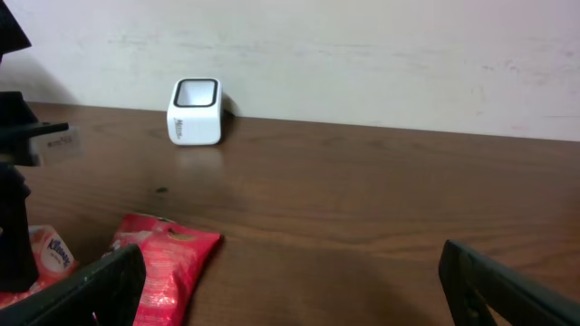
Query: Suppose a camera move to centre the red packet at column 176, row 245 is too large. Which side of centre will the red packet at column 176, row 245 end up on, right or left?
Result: right
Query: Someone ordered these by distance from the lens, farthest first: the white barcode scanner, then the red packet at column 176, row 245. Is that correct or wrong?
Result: correct
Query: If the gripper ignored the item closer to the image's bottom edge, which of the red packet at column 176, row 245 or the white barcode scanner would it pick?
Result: the white barcode scanner
